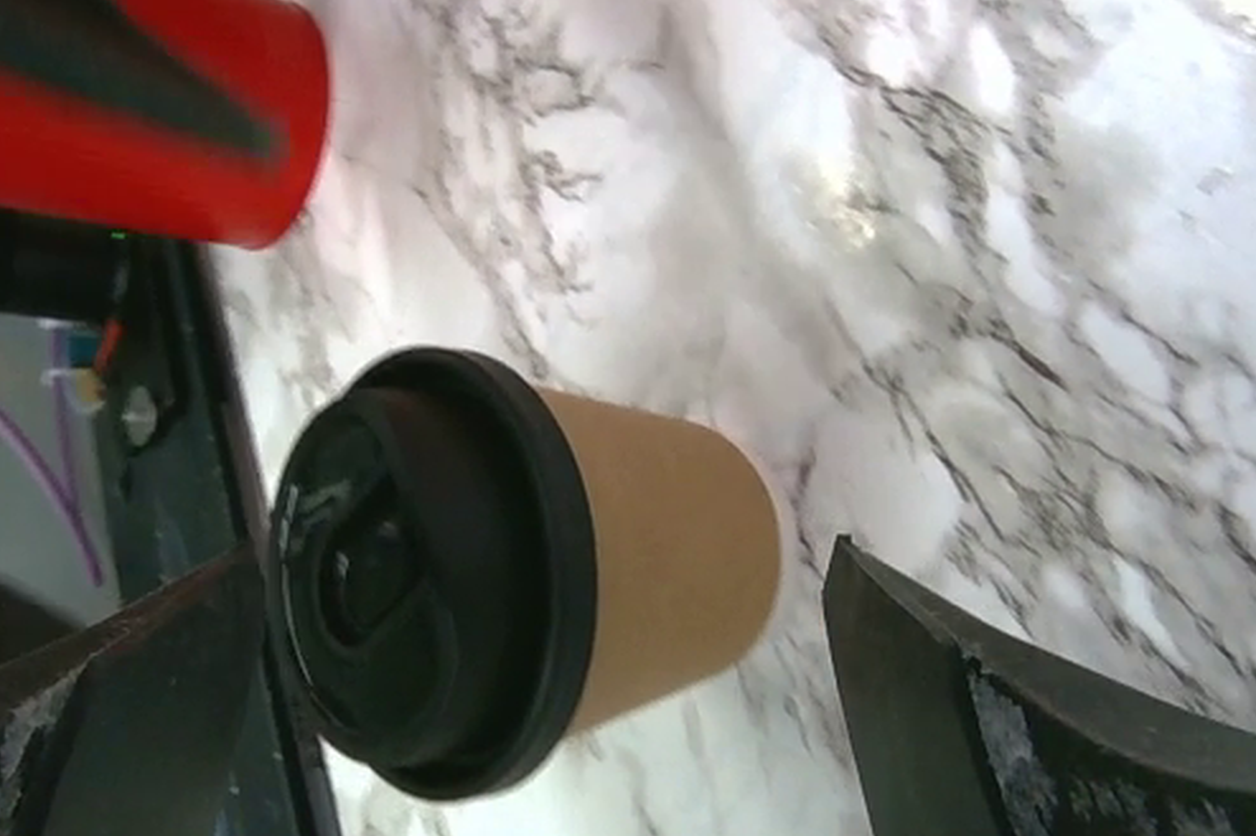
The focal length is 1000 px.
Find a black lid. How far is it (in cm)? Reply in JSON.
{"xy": [430, 532], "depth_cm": 16.7}
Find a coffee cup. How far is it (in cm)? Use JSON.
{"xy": [514, 562], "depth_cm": 17.1}
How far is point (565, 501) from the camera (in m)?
0.173
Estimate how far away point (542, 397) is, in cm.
18.7
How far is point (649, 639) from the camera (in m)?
0.196
